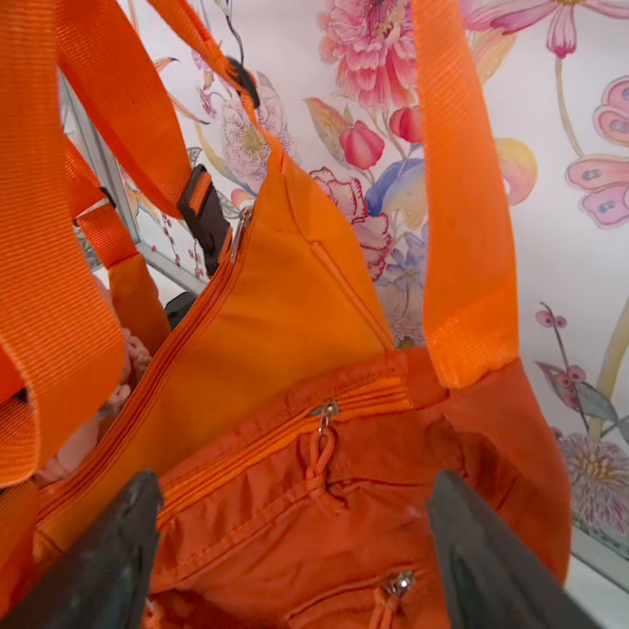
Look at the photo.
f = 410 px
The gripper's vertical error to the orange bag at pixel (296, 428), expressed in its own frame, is 10.4 cm down.
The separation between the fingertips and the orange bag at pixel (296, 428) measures 15.7 cm.
